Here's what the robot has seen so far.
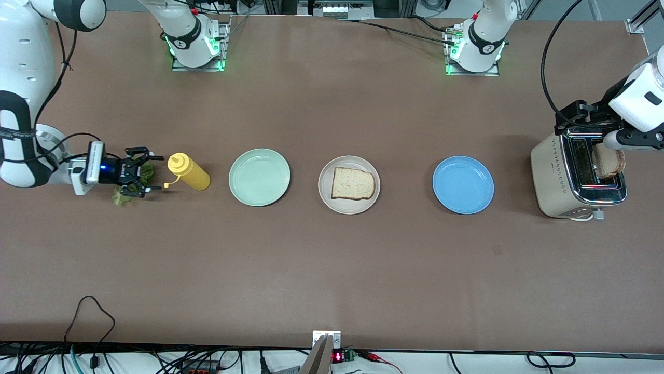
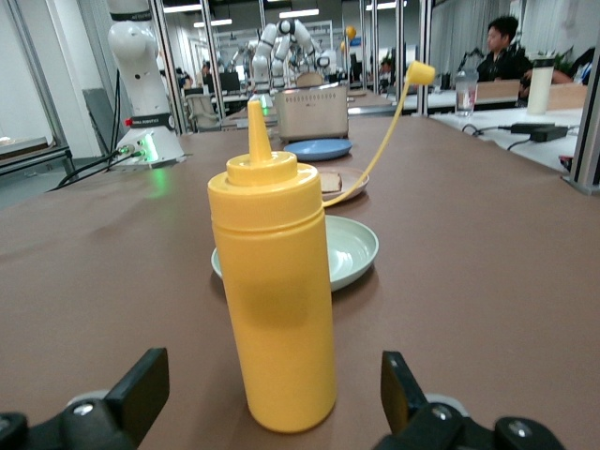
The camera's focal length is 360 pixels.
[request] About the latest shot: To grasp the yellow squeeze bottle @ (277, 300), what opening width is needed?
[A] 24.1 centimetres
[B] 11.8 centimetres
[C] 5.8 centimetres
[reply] C
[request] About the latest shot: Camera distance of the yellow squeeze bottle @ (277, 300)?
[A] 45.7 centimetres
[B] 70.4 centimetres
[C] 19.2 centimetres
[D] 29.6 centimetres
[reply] C
